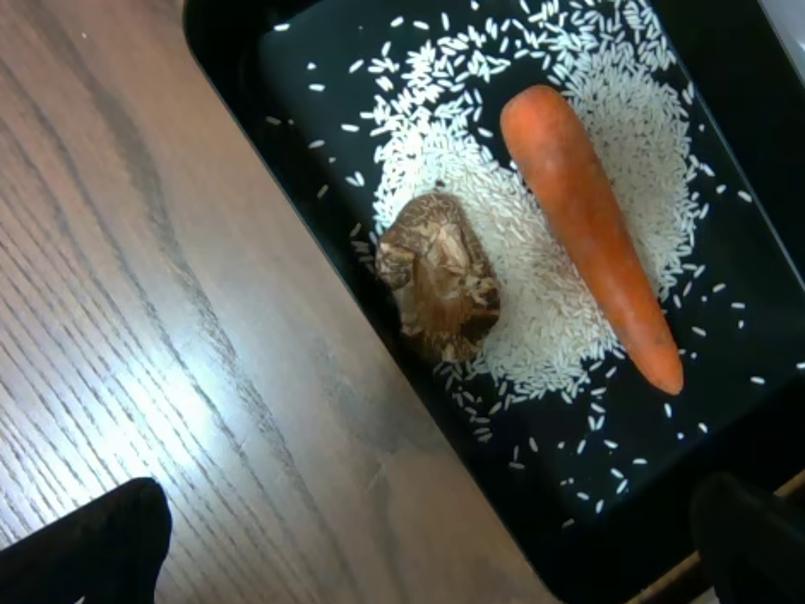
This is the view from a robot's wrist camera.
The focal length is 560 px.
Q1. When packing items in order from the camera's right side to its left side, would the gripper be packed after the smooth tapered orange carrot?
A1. yes

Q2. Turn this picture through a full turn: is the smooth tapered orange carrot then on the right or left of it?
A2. right

